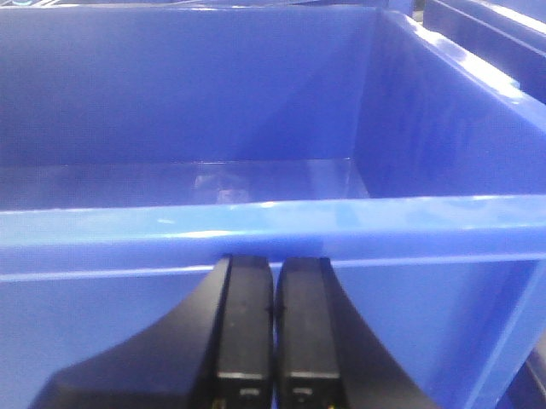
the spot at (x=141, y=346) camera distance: 2.9 in
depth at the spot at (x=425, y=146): 11.1 in
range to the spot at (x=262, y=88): 16.6 in
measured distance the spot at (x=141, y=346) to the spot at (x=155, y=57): 14.4 in
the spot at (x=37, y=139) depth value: 17.2 in
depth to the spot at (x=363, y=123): 16.7 in
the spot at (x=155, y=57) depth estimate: 15.7 in
